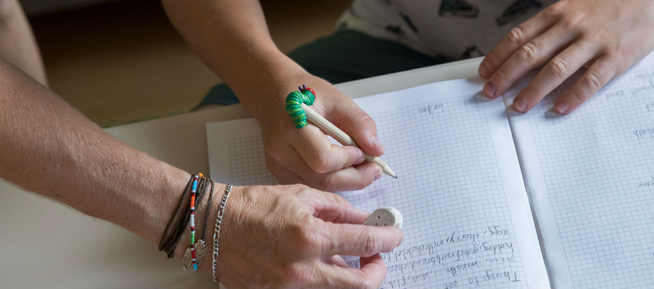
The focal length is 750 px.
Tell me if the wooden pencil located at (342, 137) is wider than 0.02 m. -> Nope
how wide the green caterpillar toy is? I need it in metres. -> 0.019 m
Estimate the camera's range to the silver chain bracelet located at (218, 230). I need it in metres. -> 0.528 m
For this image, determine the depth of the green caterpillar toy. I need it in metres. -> 0.549 m
